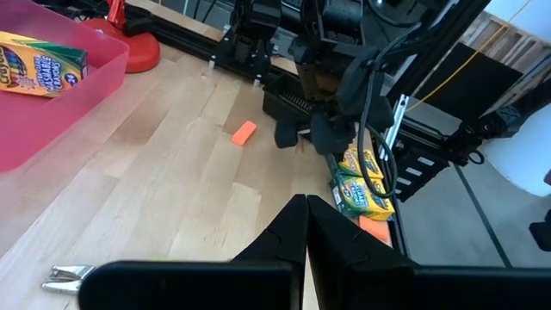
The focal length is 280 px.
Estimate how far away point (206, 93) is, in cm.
54.8
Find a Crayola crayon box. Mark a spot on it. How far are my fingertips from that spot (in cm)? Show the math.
Where the fingertips would meet: pixel (303, 206), depth ≈ 11.0 cm
Crayola crayon box: pixel (43, 65), depth ≈ 36.9 cm
Forward = object depth − fingertip depth = 36.9 − 11.0 = 25.9 cm
Right of the fingertips ≈ -32.4 cm
Down from the fingertips ≈ -14.2 cm
Total distance = √(forward² + right² + down²) = √(25.9² + (-32.4)² + (-14.2)²) = 43.8 cm
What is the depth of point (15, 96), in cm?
38.4
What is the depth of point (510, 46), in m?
2.85
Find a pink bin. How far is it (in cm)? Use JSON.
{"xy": [37, 117], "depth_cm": 31.4}
